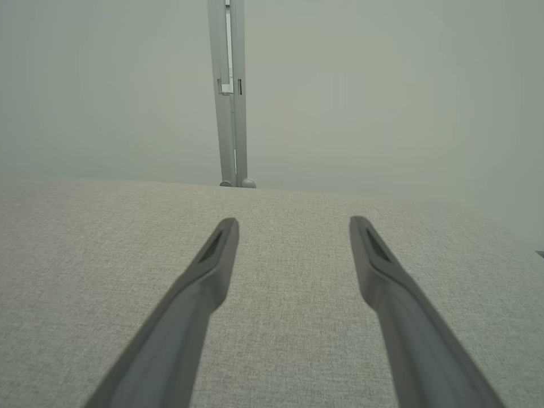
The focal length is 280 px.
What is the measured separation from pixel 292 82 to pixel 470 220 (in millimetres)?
473

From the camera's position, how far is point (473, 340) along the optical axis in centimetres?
22.4

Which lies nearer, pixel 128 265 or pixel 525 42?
pixel 128 265

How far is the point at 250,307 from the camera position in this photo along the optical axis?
242 mm

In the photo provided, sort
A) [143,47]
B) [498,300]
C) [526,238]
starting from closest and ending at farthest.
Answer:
[498,300]
[143,47]
[526,238]

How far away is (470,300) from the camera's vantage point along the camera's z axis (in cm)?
26.0

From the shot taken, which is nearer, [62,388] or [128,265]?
[62,388]

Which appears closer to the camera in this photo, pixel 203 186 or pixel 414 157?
pixel 203 186

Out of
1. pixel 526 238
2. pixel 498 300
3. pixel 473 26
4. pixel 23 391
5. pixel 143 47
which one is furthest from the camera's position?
pixel 526 238

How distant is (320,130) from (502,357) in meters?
0.586

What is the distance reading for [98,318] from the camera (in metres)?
0.227

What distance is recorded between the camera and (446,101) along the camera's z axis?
63.5 cm

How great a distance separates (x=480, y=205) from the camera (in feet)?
2.457

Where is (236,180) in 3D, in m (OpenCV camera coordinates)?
(-0.100, -0.067, 0.798)

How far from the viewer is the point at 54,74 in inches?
27.52

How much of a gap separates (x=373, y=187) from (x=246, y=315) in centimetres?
62.4

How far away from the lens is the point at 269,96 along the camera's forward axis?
2.219 ft

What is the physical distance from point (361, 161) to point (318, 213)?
0.402 m

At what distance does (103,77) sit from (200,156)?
29.7 centimetres

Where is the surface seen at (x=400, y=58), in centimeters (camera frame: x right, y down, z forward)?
(28.8, -32.6, 60.3)

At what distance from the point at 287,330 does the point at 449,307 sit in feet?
0.507

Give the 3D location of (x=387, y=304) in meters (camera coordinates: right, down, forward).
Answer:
(0.031, 0.027, 0.073)

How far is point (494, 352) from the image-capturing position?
0.214 metres
